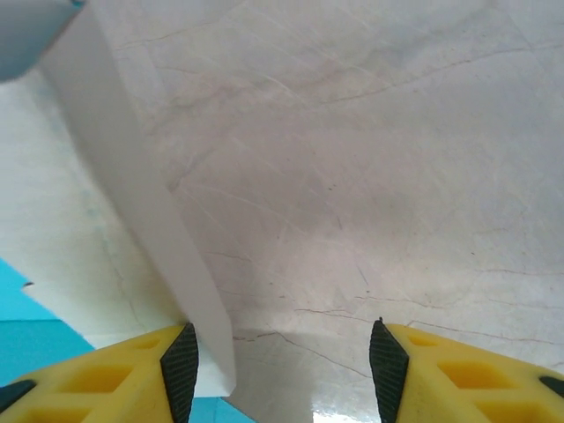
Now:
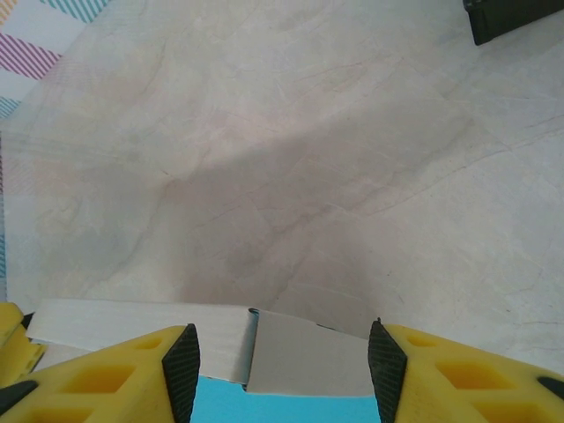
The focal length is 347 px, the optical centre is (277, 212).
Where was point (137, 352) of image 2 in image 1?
on the gripper
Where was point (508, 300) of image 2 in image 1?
[477, 241]
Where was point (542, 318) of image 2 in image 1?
[509, 266]
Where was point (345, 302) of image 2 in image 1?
[259, 218]
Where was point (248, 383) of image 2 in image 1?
moved
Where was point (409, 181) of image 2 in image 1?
[389, 67]
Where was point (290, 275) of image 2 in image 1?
[185, 170]
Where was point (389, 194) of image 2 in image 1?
[357, 79]
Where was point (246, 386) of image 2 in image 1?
moved
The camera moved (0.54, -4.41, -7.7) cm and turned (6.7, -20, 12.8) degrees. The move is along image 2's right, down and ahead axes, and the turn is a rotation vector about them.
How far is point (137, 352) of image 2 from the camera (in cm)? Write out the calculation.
Same point in image 1: it moves with the camera, so can't triangulate
Depth by eye ≈ 7.3 cm
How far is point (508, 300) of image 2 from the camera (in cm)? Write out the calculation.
Same point in image 1: (477, 241)
Lens distortion: small
Corrected for the turn = (477, 241) rotated by (-6.7, 20, -12.8) degrees = (701, 221)
Parallax in x = 701 - 508 = 193 px
Pixels from centre = 701 - 277 = 424 px
Depth = (focal length * move right - pixels from centre * move ahead) / parallax = (347 * 0.54 - 424 * (-7.7)) / 193 = (187.38 - (-3264.8)) / 193 = 3452.18 / 193 = 17.9 cm
